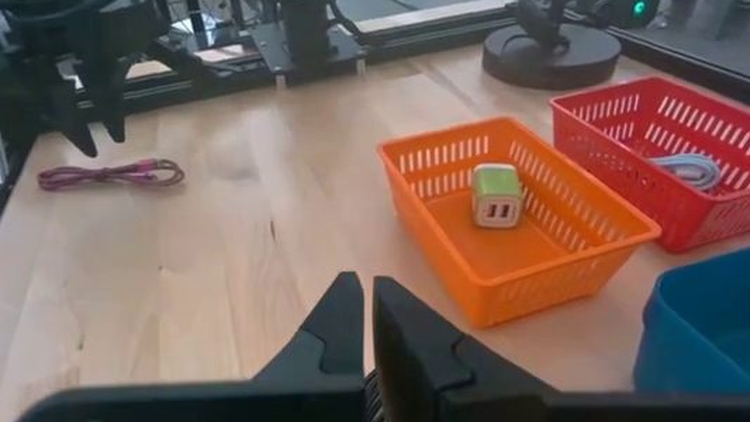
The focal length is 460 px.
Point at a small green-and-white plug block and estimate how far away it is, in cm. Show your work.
Location: (496, 176)
Opposite edges: (497, 163), (497, 227)
Span in pixels = 227 - 163 = 64 px
True span: about 4.7 cm
Distance = focal length * true span / span in pixels = 460 * 4.7 / 64 = 33.8 cm
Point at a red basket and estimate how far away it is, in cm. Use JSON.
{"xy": [626, 123], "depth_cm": 40.3}
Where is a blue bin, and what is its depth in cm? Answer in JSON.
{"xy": [695, 298], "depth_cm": 22.5}
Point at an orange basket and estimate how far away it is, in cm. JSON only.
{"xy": [432, 161], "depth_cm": 35.2}
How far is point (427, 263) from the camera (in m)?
0.318
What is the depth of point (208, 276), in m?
0.328
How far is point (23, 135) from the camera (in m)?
0.515
